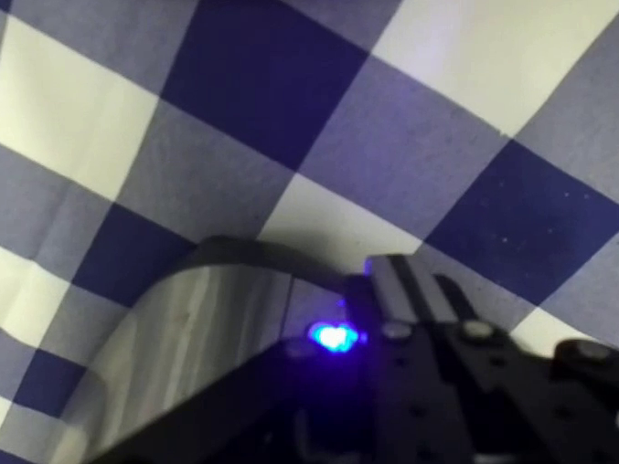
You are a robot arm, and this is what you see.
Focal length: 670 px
- i need the depth for the point at (414, 24)
Answer in centimeters. Answer in JSON.
- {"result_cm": 16.2}
- Not the pixel distance, the real one: how far is the point at (109, 51) from the point at (147, 20) in centimeters? Answer in JSON.
- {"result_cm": 1.5}
- i need the depth for the point at (109, 51)
Answer in centimeters. Answer in JSON.
- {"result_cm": 17.4}
